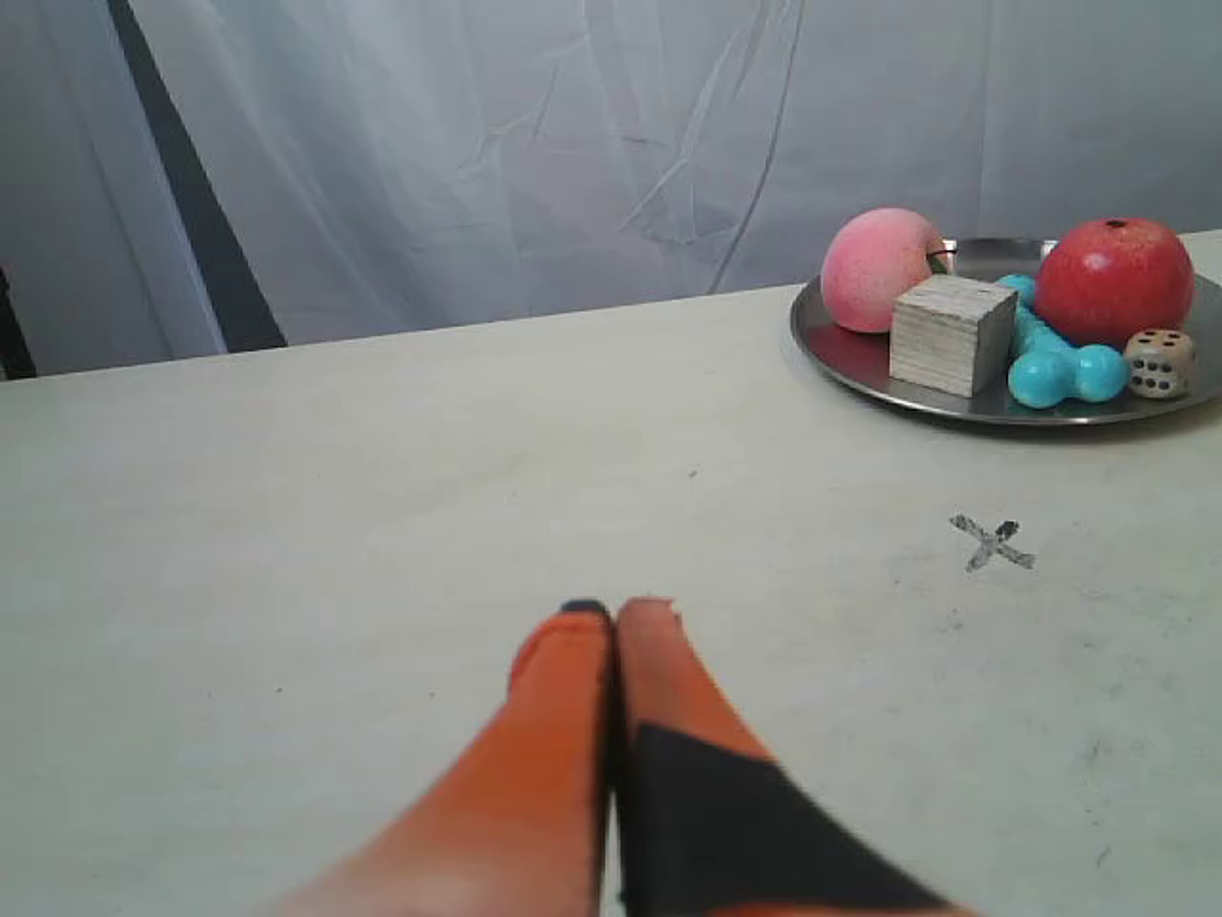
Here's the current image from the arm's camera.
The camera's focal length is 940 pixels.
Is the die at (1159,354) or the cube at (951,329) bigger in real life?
The cube.
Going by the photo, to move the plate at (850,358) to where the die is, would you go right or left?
Right.
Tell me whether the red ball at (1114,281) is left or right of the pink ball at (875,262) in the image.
Right.
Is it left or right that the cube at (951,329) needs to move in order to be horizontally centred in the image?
Left.
